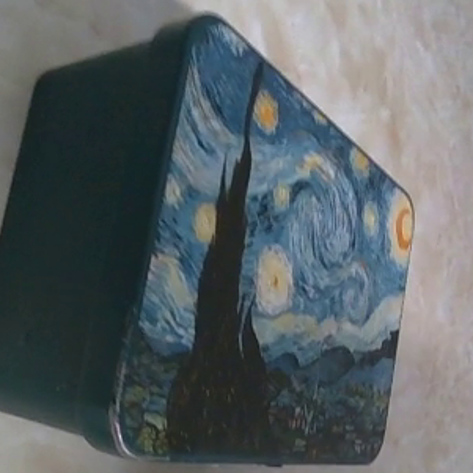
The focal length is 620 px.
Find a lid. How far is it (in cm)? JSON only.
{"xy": [258, 357], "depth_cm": 20.3}
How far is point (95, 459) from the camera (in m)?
0.247
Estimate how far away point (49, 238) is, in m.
0.189
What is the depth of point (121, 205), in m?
0.170
